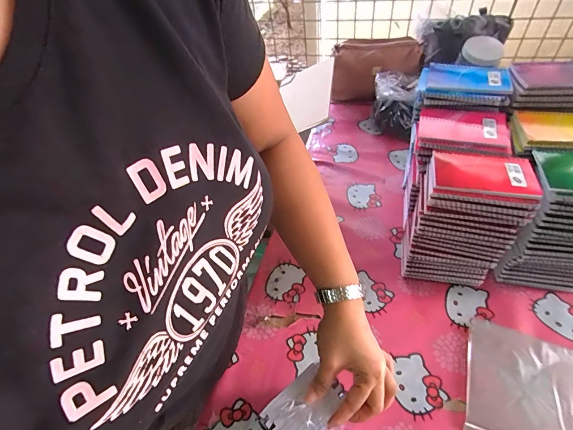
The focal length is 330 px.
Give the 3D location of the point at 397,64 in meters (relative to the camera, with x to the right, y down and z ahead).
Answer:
(0.300, -0.405, 0.871)

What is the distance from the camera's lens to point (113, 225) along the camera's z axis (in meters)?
0.189

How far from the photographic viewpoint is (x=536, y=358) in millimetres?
482

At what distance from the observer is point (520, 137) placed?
50.3 centimetres

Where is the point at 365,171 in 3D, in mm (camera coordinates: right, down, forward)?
(192, -106, 790)

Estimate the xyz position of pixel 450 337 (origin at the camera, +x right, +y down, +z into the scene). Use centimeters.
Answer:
(26.3, 19.7, 51.7)

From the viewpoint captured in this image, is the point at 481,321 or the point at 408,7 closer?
the point at 481,321

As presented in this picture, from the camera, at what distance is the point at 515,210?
41.9cm

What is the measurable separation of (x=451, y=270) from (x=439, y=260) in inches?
1.45

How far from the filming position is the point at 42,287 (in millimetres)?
160

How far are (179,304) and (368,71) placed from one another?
0.861 meters

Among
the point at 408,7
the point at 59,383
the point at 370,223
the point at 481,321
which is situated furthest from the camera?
the point at 408,7

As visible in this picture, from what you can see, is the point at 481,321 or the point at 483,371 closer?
the point at 483,371

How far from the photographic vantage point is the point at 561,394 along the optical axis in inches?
17.55

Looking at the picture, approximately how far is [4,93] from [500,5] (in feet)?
3.733

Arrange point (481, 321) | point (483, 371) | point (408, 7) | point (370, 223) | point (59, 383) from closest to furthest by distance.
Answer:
point (59, 383) → point (483, 371) → point (481, 321) → point (370, 223) → point (408, 7)

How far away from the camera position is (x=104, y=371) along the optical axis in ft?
0.600

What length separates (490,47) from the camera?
817 millimetres

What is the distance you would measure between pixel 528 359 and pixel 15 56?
2.143 ft

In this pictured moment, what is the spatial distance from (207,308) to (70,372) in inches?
3.35

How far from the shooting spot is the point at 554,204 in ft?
1.426

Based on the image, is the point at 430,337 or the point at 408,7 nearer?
the point at 430,337

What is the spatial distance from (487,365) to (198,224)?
0.496 metres
